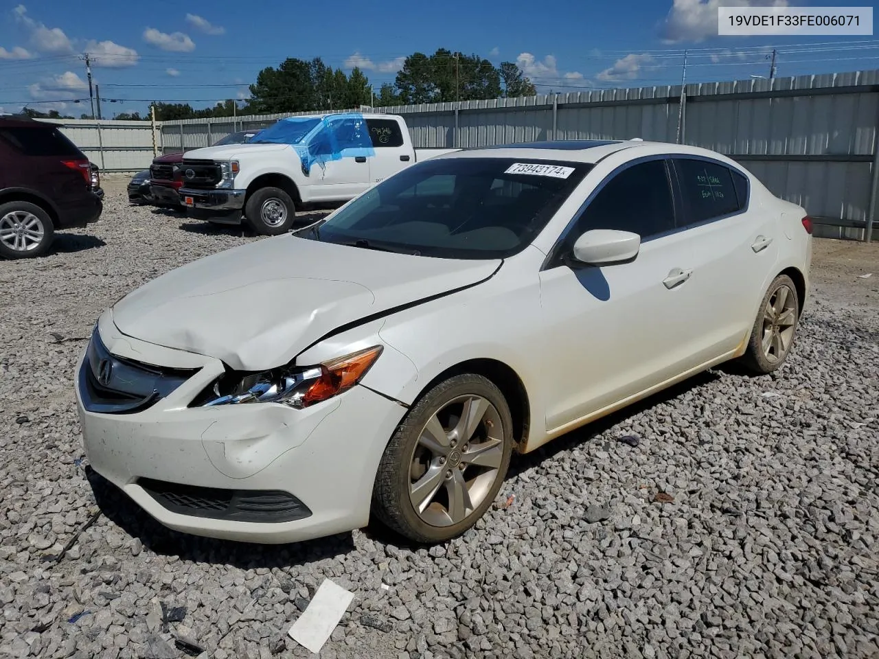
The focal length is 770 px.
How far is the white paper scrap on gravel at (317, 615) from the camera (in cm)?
287.7
